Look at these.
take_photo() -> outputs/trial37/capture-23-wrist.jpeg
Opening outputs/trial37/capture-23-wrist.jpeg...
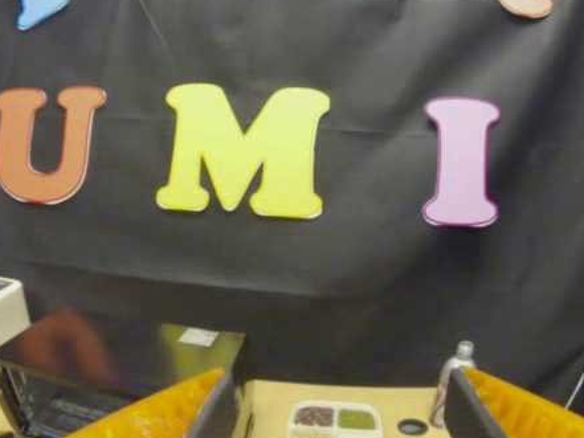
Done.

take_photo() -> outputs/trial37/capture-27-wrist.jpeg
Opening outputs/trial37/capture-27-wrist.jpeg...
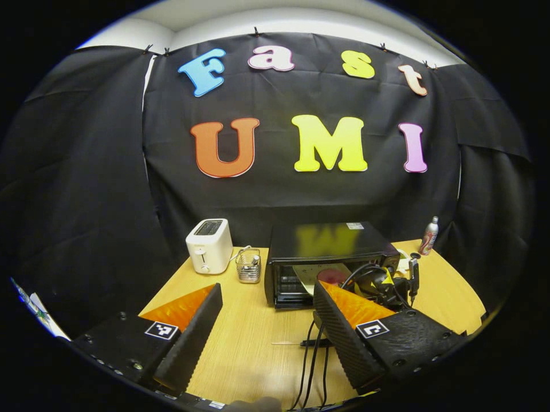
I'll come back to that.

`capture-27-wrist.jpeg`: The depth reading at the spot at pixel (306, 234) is 51 centimeters.
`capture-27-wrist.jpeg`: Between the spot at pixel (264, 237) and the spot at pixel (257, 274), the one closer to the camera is the spot at pixel (257, 274).
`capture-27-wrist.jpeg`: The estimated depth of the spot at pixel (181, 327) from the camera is 7 centimeters.
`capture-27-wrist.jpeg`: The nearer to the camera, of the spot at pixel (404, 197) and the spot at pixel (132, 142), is the spot at pixel (132, 142).
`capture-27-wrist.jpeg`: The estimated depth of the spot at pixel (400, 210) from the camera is 82 centimeters.
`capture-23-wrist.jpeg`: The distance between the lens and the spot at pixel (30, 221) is 84 centimeters.
